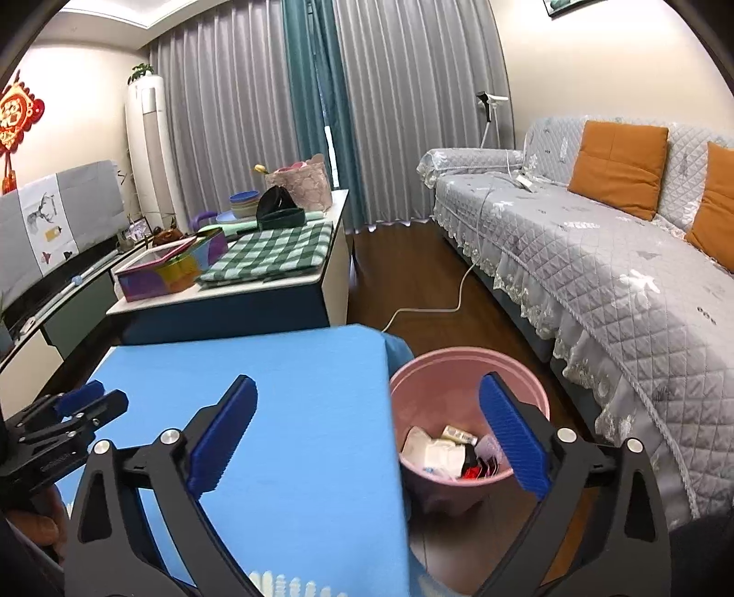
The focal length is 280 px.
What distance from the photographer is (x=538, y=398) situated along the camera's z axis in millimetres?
344

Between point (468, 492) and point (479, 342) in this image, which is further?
point (479, 342)

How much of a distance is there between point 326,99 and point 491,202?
1673 mm

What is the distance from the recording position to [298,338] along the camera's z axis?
1.595ft

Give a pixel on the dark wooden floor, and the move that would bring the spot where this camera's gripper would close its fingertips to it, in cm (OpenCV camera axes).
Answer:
[413, 275], offset (22.5, -16.2, 122.0)

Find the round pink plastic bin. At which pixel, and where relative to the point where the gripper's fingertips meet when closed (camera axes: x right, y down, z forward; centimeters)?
(458, 363), offset (15.5, 6.8, 32.9)

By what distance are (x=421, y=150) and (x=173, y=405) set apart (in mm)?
2232

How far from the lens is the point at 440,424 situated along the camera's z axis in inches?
20.54

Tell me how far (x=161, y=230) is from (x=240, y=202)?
0.353 meters

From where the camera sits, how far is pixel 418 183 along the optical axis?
2096 millimetres

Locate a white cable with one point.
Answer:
(435, 310)

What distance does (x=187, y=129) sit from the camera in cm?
171.8

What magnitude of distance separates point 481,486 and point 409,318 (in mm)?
801

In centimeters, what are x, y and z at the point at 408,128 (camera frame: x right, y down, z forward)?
(32.0, -134.4, 187.6)

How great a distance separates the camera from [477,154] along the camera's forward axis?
1.515m

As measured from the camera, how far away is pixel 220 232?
2.140 feet

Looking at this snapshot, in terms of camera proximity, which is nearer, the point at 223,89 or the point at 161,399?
the point at 161,399

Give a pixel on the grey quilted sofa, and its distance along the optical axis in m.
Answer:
[597, 275], 0.401 m

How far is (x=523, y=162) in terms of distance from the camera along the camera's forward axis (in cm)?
150.5

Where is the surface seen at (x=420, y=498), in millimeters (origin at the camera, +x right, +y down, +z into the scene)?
(79, 287, 335)

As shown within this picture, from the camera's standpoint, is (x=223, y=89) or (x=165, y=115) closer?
(x=165, y=115)
